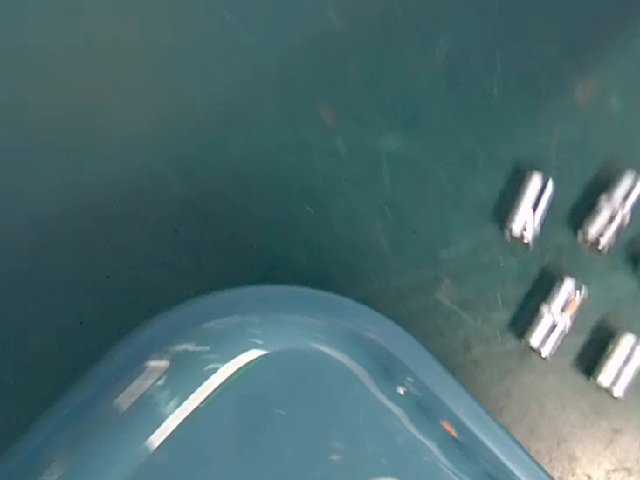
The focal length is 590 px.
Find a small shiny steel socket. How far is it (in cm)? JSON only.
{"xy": [609, 217], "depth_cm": 20.8}
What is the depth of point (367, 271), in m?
0.199
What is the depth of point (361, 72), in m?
0.206
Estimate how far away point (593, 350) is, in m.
0.203
